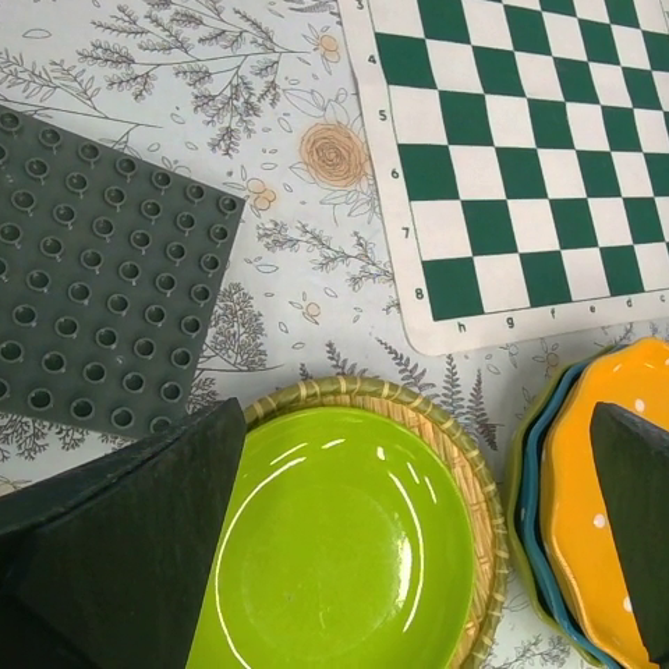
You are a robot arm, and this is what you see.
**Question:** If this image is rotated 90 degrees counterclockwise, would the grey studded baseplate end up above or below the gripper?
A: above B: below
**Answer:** B

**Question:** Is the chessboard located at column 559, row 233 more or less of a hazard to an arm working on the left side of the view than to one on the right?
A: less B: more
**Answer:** A

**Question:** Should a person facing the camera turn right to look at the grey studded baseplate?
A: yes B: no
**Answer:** A

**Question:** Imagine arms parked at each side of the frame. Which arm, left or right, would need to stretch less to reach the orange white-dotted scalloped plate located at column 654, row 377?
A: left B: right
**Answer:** B

